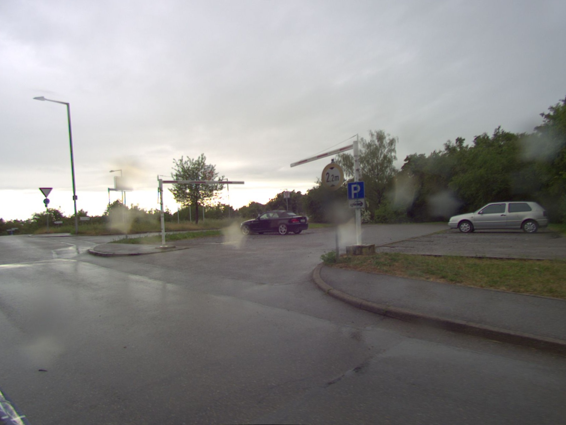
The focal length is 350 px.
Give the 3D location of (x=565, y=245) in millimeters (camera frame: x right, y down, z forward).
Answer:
(7346, 844, 9505)

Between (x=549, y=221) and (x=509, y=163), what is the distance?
33.7 ft

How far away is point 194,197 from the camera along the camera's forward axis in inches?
1468

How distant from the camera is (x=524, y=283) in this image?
5.59 m

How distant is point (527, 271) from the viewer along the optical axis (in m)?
6.14

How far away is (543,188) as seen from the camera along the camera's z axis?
23.7m

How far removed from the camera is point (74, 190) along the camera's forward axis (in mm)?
22095

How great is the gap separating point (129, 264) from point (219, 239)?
754 cm

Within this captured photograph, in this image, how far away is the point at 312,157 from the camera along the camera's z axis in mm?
9663

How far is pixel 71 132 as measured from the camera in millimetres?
22166

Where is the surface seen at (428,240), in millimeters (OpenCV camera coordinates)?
(5060, 939, 12546)

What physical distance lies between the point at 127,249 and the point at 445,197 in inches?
1287

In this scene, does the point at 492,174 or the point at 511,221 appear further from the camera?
the point at 492,174

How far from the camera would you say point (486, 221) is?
652 inches

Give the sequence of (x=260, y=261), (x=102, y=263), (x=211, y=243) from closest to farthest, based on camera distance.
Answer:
(x=260, y=261) → (x=102, y=263) → (x=211, y=243)

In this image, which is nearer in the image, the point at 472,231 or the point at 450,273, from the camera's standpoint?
the point at 450,273

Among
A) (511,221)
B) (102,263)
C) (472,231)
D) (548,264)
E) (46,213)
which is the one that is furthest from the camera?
(46,213)

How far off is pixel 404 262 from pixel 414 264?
0.19 m

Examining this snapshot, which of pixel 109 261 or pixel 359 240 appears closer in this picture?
pixel 109 261

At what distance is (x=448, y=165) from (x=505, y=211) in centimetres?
1572

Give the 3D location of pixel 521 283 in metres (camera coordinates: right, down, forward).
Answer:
(3.68, 1.06, 5.62)

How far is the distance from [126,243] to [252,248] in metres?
6.89

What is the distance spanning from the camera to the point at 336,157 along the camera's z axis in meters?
54.7
